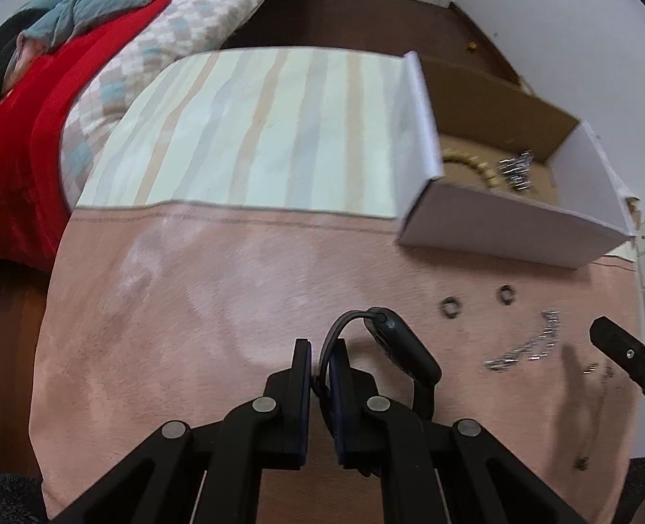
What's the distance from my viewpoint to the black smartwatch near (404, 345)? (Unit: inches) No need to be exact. About 4 inches.
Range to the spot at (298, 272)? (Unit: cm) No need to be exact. About 17 centimeters.
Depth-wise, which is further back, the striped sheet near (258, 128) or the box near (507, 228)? The striped sheet.
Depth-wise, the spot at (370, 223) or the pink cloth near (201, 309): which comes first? The pink cloth near (201, 309).
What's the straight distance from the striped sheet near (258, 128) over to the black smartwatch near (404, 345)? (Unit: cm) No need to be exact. About 19 centimeters.
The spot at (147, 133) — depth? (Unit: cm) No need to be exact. About 21 centimeters.
